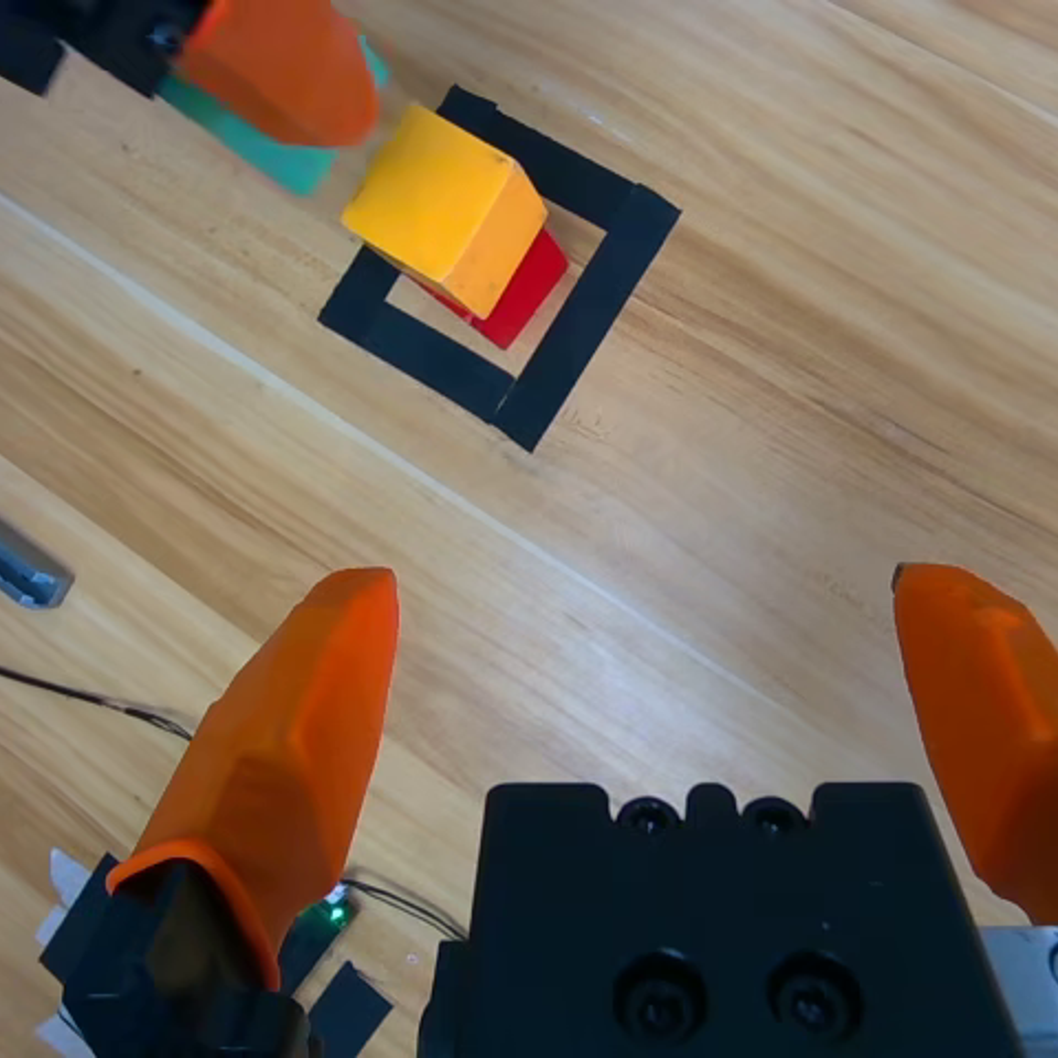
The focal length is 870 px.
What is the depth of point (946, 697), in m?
0.126
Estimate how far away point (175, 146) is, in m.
0.345
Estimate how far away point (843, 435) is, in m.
0.297
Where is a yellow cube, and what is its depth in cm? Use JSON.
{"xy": [448, 208], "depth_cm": 23.9}
